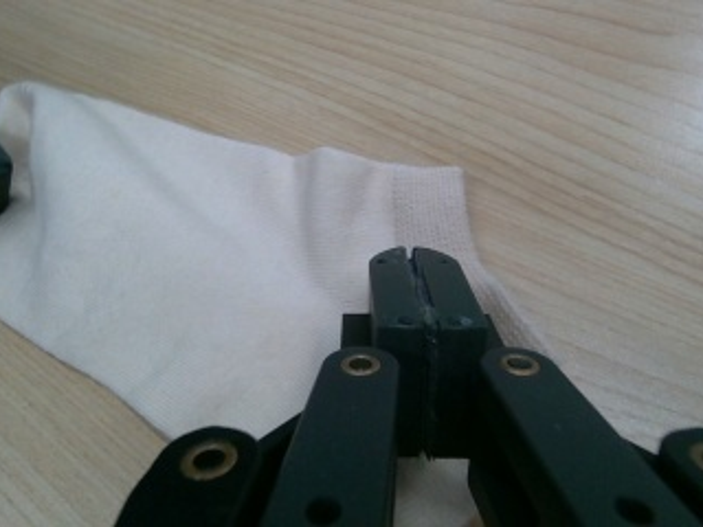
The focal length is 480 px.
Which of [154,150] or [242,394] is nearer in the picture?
[242,394]

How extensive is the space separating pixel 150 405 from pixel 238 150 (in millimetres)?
79

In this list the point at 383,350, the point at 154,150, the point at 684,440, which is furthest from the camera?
the point at 154,150

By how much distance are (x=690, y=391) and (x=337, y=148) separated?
108mm

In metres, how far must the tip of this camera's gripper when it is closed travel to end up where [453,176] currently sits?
0.040

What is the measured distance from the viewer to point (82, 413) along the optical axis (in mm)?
115

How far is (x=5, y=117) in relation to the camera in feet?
0.533

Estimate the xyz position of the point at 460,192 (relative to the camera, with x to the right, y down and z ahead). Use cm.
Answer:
(3.0, -1.9, 12.8)

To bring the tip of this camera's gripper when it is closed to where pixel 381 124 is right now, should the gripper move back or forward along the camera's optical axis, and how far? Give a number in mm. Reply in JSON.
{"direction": "forward", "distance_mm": 34}

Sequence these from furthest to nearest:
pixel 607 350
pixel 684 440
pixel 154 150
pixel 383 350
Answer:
pixel 154 150 → pixel 607 350 → pixel 383 350 → pixel 684 440

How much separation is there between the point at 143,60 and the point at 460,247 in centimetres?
13.8

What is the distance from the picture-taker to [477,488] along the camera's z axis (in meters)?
0.073

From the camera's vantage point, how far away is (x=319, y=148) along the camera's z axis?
0.142 metres

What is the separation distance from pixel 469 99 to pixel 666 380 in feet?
0.308

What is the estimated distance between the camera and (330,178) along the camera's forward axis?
135 mm

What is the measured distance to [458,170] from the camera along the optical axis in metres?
0.131

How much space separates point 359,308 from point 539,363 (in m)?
0.039

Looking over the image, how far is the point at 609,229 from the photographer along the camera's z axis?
11.7 centimetres

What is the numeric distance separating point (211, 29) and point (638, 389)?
7.13 inches

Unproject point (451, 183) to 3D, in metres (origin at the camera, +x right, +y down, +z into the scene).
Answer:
(0.028, -0.022, 0.130)

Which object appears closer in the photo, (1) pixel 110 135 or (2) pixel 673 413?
(2) pixel 673 413

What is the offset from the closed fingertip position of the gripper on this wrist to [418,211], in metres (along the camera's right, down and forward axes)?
(0.003, -0.022, 0.008)

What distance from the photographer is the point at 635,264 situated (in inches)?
4.40

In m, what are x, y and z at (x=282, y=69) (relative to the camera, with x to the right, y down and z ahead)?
(-0.023, -0.067, 0.164)

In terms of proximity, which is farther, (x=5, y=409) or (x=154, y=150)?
(x=154, y=150)

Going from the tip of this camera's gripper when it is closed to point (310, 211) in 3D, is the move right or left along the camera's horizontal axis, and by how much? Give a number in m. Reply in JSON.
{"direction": "left", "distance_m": 0.025}

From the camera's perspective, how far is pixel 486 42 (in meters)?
0.156
